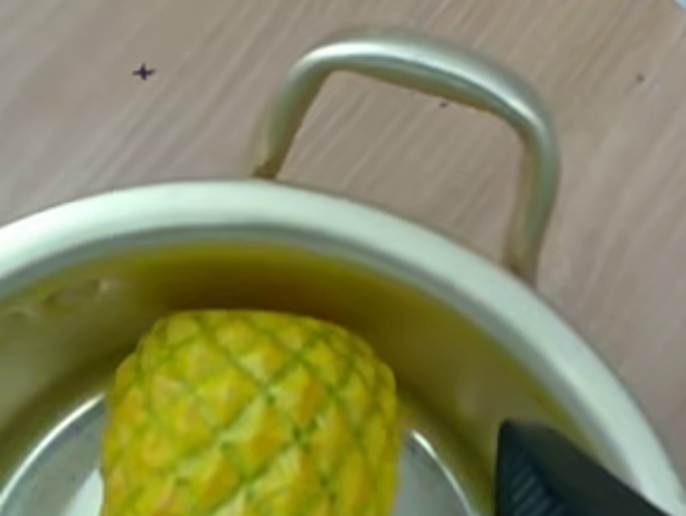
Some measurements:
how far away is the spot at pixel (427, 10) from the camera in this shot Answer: about 25 centimeters
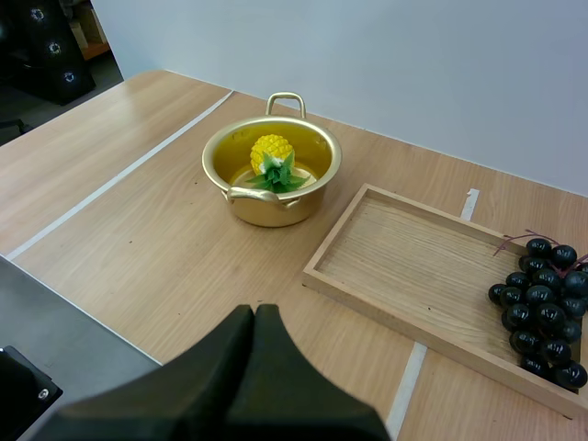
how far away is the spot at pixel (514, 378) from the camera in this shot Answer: about 30 centimeters
